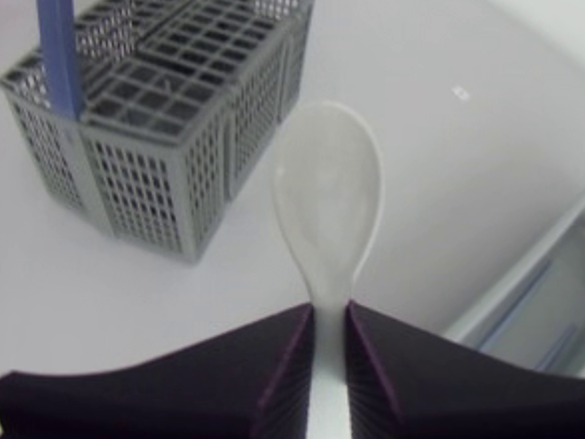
The depth of the surface at 26,236 is 12.3 in.
From where the picture was taken, the surface at 514,48 is about 22.0 in away.
From the look of it, the surface at 564,134 is 17.9 in from the camera.
The distance between the lens and the surface at 248,74 is 10.4 in.
From where the picture was taken, the surface at 314,82 is about 17.8 in away.
